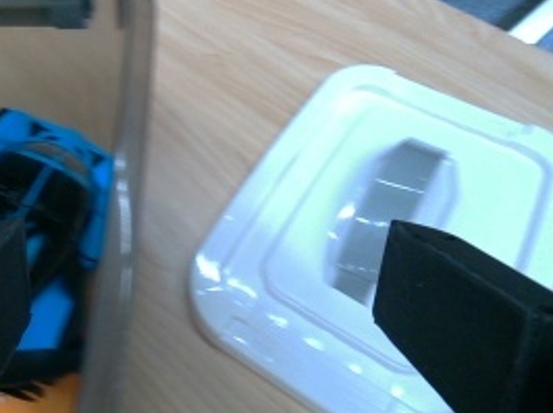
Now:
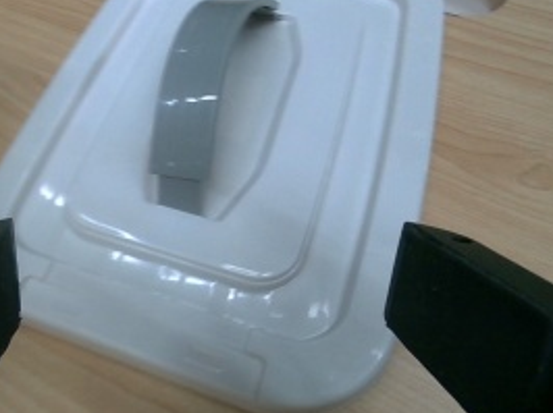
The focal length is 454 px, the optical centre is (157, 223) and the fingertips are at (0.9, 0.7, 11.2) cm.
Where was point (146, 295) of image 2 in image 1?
[319, 354]
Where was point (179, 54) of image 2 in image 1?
[380, 187]
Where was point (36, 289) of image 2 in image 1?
[239, 328]
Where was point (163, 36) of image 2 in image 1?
[346, 149]
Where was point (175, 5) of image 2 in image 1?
[359, 122]
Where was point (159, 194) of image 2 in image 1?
[335, 280]
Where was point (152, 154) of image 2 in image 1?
[340, 255]
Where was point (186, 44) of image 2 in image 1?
[385, 179]
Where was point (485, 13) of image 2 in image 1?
out of view
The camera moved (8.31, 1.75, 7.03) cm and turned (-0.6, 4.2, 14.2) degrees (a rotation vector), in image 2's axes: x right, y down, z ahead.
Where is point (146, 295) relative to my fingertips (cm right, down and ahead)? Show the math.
In image 1: (319, 354)
Lens distortion: small
Without the rotation = (319, 354) rotated by (0.6, -4.2, -14.2) degrees = (308, 307)
Disparity in x = 308 − 146 = 162 px
Pixels from centre = 308 − 157 = 151 px
Depth = (focal length × move right − pixels from centre × move ahead) / disparity = (454 × 8.31 − 151 × 7.03) / 162 = (3772.74 − 1061.53) / 162 = 2711.21 / 162 = 16.7 cm
Right of the camera = (x − centre x) × depth / focal length = (146 − 157) × 16.7 / 454 = -0.4 cm
Down from the camera = (y − centre y) × depth / focal length = (295 − 223) × 16.7 / 454 = 2.6 cm
Offset = (right, down, depth) − fingertips = (-0.4, 2.6, 16.7) − (0.9, 0.7, 11.2) = (-1.3, 1.9, 5.5) cm
Between the fingers? no
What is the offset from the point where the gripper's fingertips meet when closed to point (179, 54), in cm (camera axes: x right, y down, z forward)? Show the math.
In image 1: (380, 187)
Lens distortion: small
Without the rotation = (380, 187) rotated by (0.6, -4.2, -14.2) degrees = (325, 135)
Disparity in x = 325 − 179 = 146 px
Pixels from centre = 325 − 157 = 168 px
Depth = (focal length × move right − pixels from centre × move ahead) / disparity = (454 × 8.31 − 168 × 7.03) / 146 = (3772.74 − 1181.04) / 146 = 2591.7 / 146 = 17.8 cm
Right of the camera = (x − centre x) × depth / focal length = (179 − 157) × 17.8 / 454 = 0.9 cm
Down from the camera = (y − centre y) × depth / focal length = (54 − 223) × 17.8 / 454 = -6.6 cm
Offset = (right, down, depth) − fingertips = (0.9, -6.6, 17.8) − (0.9, 0.7, 11.2) = (0.0, -7.3, 6.6) cm
Between the fingers? no
